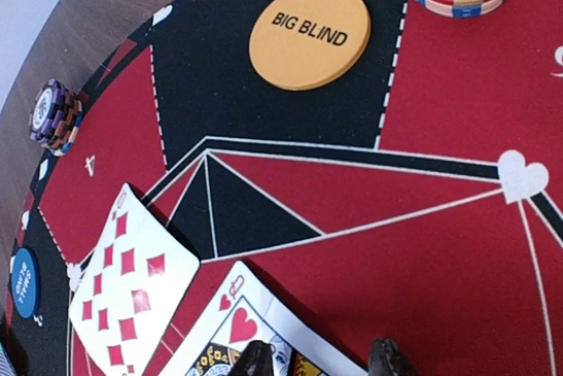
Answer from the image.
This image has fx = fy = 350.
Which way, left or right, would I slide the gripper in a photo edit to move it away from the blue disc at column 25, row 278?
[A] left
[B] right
B
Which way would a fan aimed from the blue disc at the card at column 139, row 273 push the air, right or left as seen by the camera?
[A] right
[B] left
A
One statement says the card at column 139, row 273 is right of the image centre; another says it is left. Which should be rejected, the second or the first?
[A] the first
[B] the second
A
